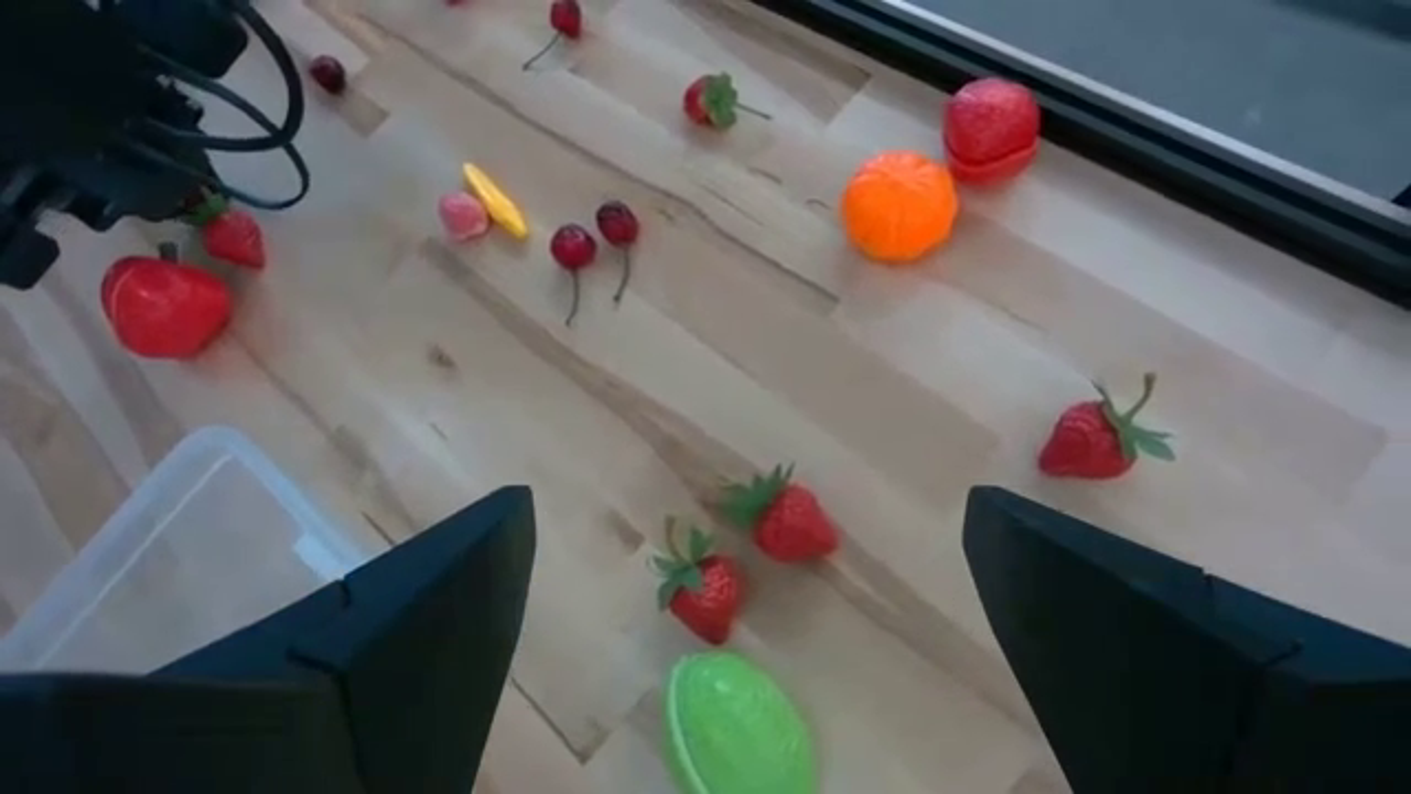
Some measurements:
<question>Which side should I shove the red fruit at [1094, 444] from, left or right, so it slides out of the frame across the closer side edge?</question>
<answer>left</answer>
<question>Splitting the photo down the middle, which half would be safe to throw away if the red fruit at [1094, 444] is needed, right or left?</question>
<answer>left</answer>
